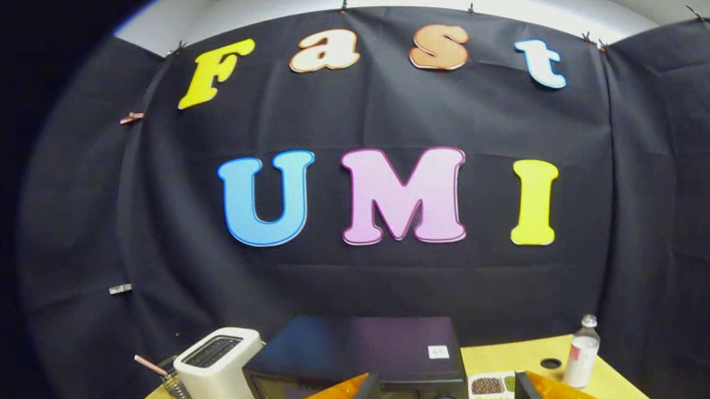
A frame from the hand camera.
Prompt: Compare the white divided tray at pixel (493, 394) with the spot at pixel (627, 161): which one is closer to the camera?
Response: I'd say the white divided tray at pixel (493, 394).

Prompt: What is the depth separation between the white slot toaster at pixel (219, 373) and the spot at pixel (579, 204), the farther of the two? Report lengths in centimetres.
Response: By about 38.5 cm.

Prompt: Determine whether the black toaster oven at pixel (382, 343) is located at a distance greater than 90 cm from the camera. (yes/no)
Response: No

Prompt: Which object, the spot at pixel (234, 200) or the spot at pixel (233, 337), has more distance to the camera?
Response: It would be the spot at pixel (234, 200).

Prompt: I want to know how far the spot at pixel (474, 159) is from the camera. Report lengths in centimetres.
Response: I'd say 84.4 cm.

Prompt: Quick one: depth of the spot at pixel (400, 341)? Report lengths in centimetres.
Response: The depth is 41.1 cm.

